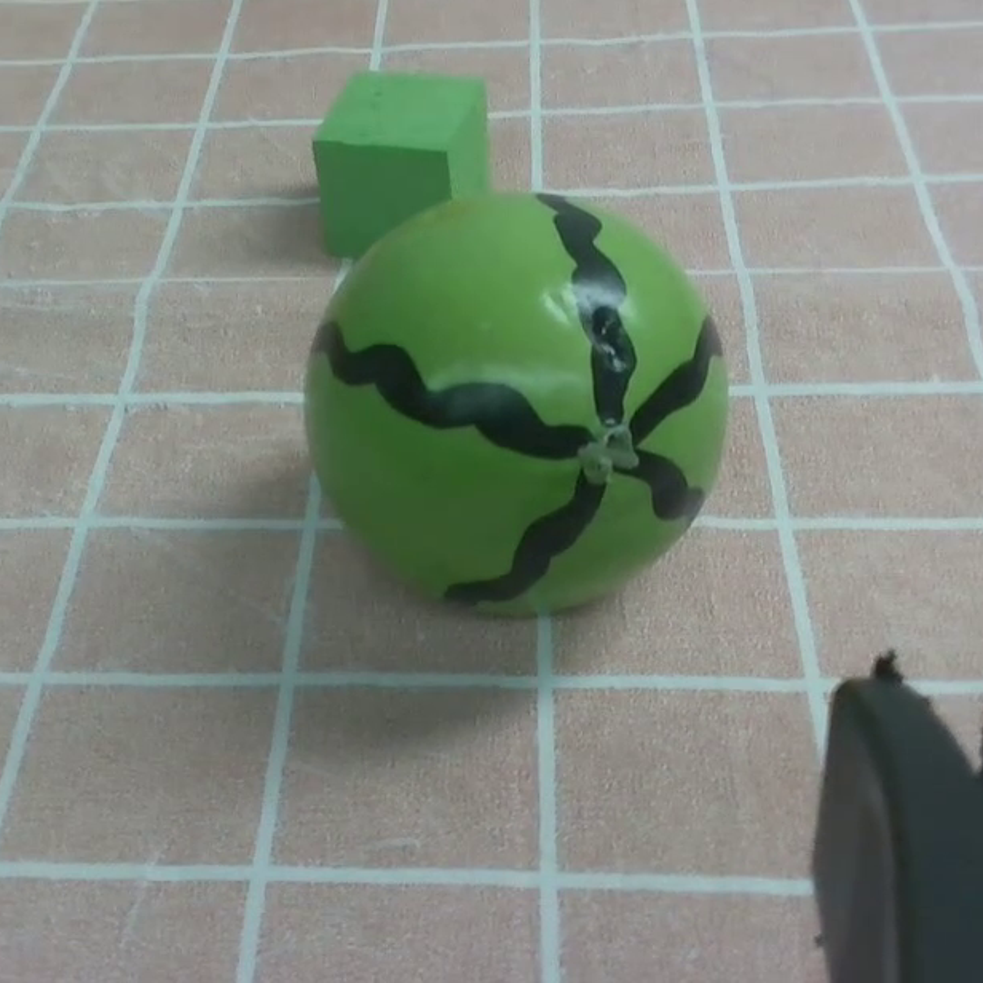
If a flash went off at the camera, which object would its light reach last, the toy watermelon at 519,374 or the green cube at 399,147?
The green cube.
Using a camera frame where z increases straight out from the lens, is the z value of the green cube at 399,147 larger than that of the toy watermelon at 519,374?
Yes.
